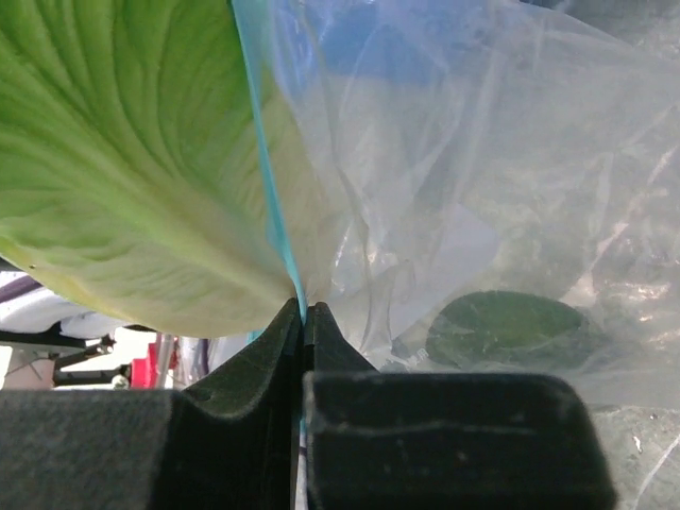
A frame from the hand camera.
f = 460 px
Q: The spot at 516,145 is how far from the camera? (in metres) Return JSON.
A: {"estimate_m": 0.300}
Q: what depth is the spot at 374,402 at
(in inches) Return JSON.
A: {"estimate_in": 1.3}
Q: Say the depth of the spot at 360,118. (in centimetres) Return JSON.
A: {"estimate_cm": 35.4}
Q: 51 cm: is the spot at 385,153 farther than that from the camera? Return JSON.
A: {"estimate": false}
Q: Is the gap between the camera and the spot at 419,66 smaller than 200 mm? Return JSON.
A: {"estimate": false}
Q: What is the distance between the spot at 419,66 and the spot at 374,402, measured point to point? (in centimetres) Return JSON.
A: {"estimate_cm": 35.0}
